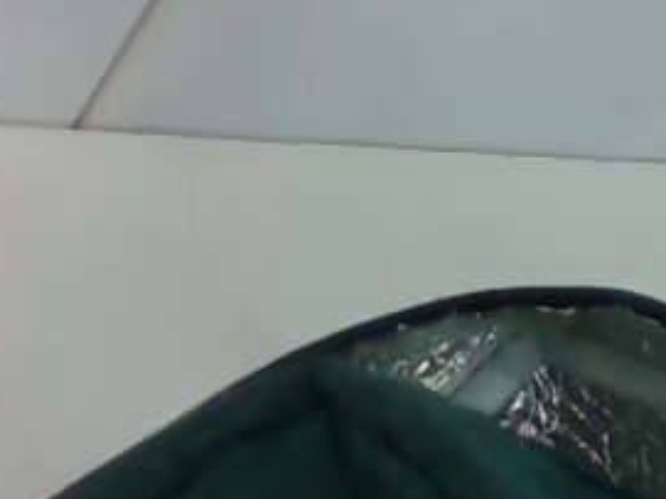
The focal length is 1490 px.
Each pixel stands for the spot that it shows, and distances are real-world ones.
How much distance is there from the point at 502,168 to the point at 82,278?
0.253 meters

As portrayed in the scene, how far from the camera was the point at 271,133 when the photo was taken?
573 millimetres

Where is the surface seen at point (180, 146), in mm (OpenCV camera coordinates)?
(-54, -36, 544)

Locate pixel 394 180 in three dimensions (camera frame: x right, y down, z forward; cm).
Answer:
(2.5, -2.8, 61.1)

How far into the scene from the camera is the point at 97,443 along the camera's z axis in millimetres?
427

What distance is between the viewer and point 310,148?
59.0cm

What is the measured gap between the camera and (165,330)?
475mm

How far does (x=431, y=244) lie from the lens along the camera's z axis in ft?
1.956

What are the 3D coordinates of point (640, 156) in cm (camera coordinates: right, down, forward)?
(15.3, -4.7, 74.4)

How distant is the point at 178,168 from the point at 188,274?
0.051 m

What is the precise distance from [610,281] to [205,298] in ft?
0.757

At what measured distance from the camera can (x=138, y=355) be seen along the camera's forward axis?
0.461 m

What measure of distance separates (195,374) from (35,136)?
0.098 metres

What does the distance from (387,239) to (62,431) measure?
19.1 centimetres

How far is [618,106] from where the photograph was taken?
68.6 centimetres

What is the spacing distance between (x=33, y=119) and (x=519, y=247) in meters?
0.224

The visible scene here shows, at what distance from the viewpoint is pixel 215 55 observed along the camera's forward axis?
517 millimetres

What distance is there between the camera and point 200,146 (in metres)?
0.550
